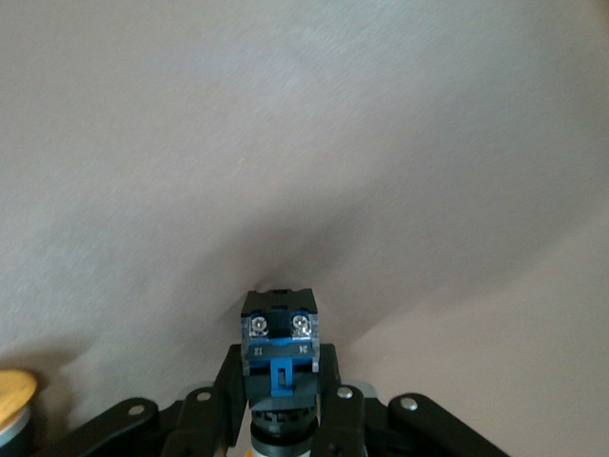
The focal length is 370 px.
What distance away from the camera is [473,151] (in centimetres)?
16.8

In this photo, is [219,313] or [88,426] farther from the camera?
[219,313]

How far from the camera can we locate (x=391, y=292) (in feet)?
0.584

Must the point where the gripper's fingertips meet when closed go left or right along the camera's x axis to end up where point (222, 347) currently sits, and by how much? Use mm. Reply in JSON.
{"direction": "left", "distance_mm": 29}

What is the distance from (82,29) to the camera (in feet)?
0.467

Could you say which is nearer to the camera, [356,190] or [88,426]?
[88,426]

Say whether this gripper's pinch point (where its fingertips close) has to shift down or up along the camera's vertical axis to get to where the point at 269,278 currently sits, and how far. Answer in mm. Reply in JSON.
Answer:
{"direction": "up", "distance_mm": 37}

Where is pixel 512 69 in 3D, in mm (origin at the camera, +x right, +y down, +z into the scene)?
(92, -71, 163)

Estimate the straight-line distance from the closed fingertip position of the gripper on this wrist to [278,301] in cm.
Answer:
3.6

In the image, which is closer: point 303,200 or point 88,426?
point 88,426

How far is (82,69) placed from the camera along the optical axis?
0.145 meters

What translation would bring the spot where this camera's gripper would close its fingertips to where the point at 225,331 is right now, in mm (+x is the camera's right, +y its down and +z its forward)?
(-28, -12, 9)

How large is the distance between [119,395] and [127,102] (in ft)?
0.442

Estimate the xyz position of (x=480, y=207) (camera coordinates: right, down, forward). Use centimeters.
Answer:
(8.2, -1.1, 17.4)

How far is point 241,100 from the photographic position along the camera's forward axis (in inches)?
6.05

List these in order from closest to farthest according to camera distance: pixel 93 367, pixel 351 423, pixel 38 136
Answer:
pixel 351 423, pixel 38 136, pixel 93 367

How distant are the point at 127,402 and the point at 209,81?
0.396 feet

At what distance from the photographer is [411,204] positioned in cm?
17.0

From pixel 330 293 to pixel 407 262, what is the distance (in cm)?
4.0

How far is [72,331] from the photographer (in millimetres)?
166

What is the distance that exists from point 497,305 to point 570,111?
0.098m

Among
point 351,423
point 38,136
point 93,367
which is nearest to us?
point 351,423

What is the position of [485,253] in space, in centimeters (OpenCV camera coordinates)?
(8.7, 1.2, 17.9)

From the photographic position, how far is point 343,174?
0.539ft

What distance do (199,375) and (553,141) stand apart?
20.1 cm

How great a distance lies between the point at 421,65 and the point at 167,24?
0.348 feet

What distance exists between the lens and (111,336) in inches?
6.62
